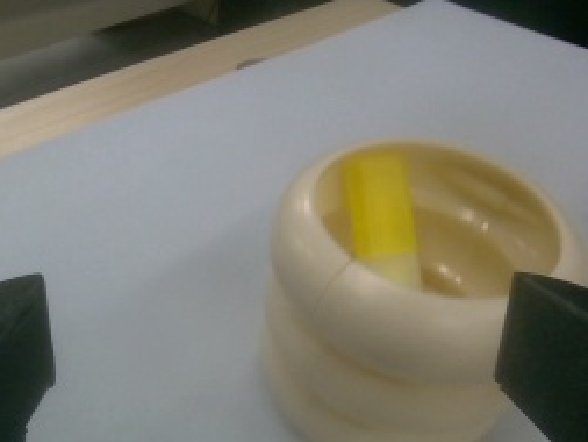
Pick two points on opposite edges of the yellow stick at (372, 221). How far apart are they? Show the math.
True size ≈ 2.6 cm
Opposite edges: (349, 224), (414, 217)
Apparent size = √((414 − 349)² + (224 − 217)²) = 65 px
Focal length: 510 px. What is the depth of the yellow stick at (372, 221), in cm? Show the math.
Distance = focal length × true size / apparent size = 510 × 2.6 / 65 = 20.4 cm
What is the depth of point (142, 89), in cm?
45.7
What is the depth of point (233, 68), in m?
0.49
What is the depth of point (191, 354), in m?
0.24
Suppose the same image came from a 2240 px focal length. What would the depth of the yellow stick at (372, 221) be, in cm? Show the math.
Distance = focal length × true size / apparent size = 2240 × 2.6 / 65 = 89.6 cm
